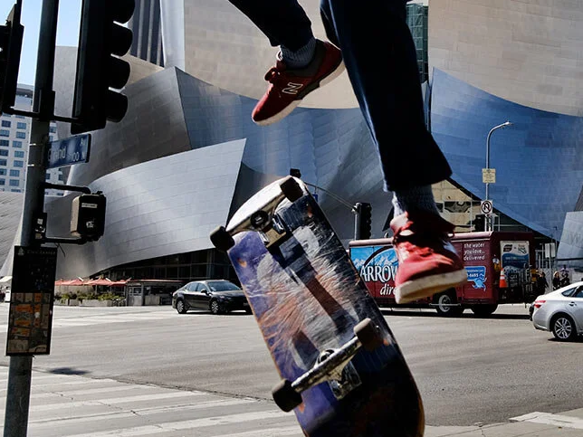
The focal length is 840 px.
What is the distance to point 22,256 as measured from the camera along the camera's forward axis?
362 inches

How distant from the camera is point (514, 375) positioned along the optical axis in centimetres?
1572

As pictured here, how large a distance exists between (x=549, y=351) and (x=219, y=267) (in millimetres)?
45558

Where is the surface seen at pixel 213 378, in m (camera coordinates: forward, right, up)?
(17.58, -1.50, -3.21)

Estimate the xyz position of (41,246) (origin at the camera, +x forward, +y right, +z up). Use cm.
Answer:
(948, -261, -28)

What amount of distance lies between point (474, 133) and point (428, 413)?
44.1 meters

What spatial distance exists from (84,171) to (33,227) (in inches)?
2530

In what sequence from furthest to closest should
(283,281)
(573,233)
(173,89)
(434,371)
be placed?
(173,89), (573,233), (434,371), (283,281)

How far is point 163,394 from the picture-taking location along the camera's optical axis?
1574 cm

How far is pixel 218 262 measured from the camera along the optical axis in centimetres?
6202

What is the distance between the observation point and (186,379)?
17666 mm

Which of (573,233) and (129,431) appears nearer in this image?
(129,431)

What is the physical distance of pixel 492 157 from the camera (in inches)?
2209

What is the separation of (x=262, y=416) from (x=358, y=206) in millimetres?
9569

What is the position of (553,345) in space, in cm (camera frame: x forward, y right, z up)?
(1958, 629, -305)

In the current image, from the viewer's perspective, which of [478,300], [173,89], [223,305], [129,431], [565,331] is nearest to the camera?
[129,431]

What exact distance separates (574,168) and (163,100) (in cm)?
2992

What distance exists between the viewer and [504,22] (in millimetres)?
52877

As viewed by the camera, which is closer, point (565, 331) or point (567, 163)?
point (565, 331)

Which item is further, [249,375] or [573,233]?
[573,233]

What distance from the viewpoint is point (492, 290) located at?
2847 cm

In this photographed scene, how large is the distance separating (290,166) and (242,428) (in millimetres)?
45692

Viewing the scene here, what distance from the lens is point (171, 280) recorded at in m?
61.4
